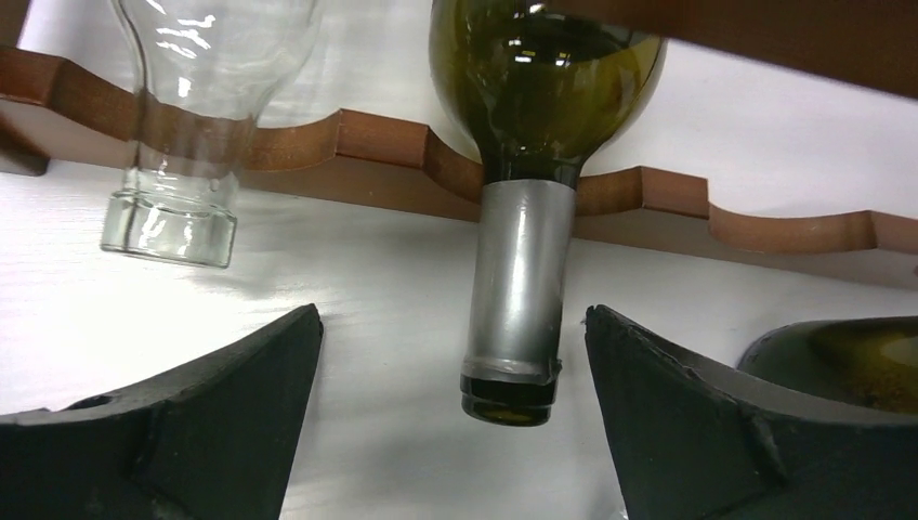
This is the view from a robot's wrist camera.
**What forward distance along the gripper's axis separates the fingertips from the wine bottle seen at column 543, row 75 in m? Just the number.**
0.039

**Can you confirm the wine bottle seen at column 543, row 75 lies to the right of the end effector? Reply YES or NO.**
YES

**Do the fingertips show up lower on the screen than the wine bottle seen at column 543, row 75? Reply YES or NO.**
YES

